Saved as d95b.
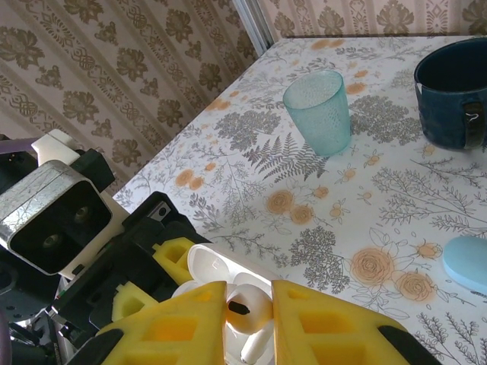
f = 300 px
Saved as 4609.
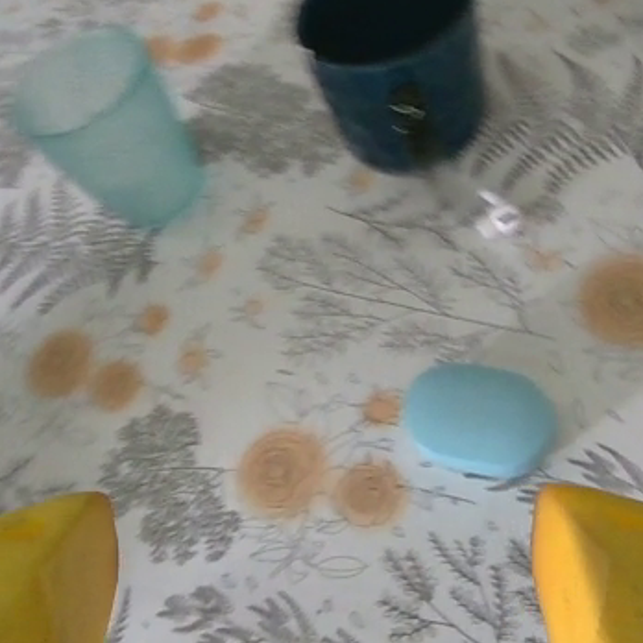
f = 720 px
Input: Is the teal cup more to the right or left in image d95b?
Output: right
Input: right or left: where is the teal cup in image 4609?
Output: left
